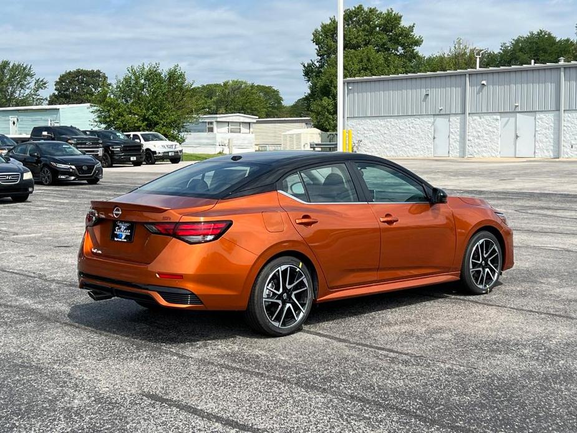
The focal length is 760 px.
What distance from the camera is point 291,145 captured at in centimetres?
6825

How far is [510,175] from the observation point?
29703 mm

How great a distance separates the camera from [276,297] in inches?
236

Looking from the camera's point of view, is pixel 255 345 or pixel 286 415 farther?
pixel 255 345

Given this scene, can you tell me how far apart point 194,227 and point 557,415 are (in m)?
2.82

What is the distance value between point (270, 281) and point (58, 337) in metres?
1.78

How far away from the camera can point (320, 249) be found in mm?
6238

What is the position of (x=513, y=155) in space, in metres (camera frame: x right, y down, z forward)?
(14.98, -4.09, 50.38)

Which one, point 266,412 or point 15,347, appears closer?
point 266,412

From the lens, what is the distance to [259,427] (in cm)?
415

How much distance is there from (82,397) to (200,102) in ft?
167

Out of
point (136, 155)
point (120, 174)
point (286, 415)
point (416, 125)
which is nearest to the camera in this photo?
point (286, 415)

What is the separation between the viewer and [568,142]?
48.1 metres

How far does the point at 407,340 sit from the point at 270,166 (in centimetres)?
185

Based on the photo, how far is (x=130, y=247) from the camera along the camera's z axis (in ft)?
19.5

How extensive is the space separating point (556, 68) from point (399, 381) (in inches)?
1862

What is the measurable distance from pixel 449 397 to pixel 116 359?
237 centimetres

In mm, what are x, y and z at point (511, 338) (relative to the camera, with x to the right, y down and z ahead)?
(1775, 969, 6020)

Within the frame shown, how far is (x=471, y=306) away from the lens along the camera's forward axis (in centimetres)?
720

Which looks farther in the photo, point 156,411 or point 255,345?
point 255,345

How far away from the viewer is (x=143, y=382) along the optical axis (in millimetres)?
4930

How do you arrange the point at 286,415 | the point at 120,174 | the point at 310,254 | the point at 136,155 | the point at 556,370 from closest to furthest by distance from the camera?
the point at 286,415, the point at 556,370, the point at 310,254, the point at 120,174, the point at 136,155

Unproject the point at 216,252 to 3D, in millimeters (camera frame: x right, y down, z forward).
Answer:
(-543, 269, 5680)
